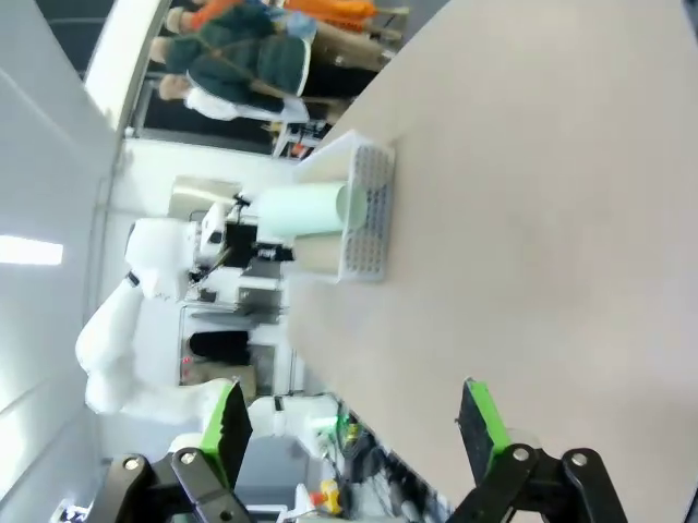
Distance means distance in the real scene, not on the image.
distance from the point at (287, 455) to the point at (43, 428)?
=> ~2.51 m
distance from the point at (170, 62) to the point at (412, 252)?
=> ~1.91 m
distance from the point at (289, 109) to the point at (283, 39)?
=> ~0.47 m
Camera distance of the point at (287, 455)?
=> ~3.89 m
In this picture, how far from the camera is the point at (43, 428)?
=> ~2.15 m
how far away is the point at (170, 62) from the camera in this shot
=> ~1.69 m
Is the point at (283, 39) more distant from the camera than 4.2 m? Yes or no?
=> no
